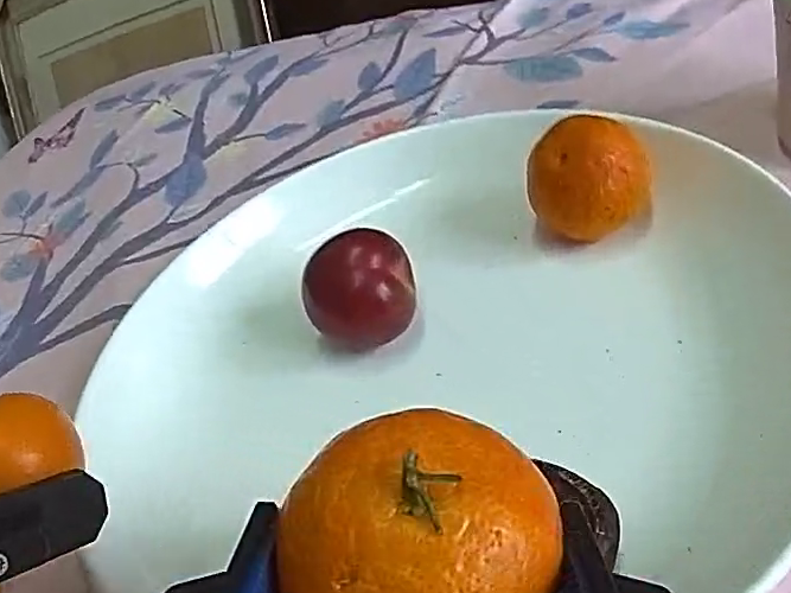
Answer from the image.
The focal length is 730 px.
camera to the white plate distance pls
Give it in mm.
221
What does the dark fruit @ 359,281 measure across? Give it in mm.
39
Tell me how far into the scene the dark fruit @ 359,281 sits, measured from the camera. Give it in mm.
239
